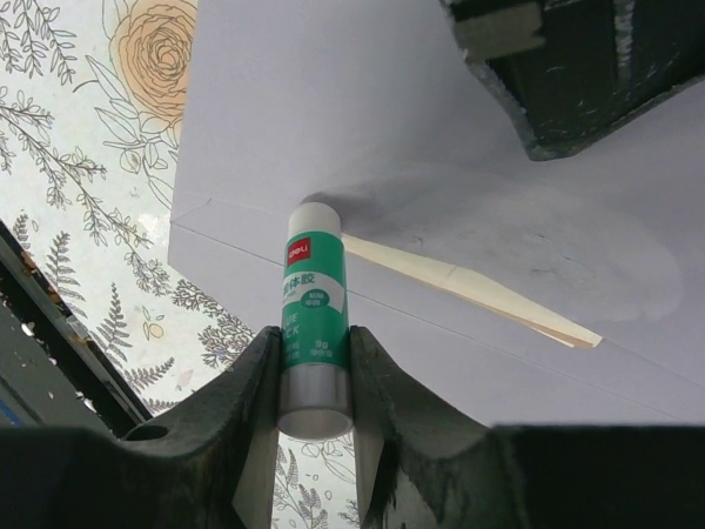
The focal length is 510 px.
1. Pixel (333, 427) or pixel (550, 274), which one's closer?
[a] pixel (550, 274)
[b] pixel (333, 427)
b
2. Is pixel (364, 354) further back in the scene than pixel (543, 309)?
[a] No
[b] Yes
a
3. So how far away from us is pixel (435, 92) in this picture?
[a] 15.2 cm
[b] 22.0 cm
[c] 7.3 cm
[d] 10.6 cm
a
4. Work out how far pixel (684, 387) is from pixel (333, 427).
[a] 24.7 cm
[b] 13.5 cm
b
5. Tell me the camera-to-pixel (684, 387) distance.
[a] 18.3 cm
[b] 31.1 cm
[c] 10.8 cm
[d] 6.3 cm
a
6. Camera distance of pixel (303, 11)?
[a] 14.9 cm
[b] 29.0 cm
a
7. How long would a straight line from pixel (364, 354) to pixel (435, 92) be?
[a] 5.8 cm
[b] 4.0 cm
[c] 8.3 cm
c
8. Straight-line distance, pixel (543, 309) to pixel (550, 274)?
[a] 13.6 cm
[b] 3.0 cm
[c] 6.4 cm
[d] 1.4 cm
d
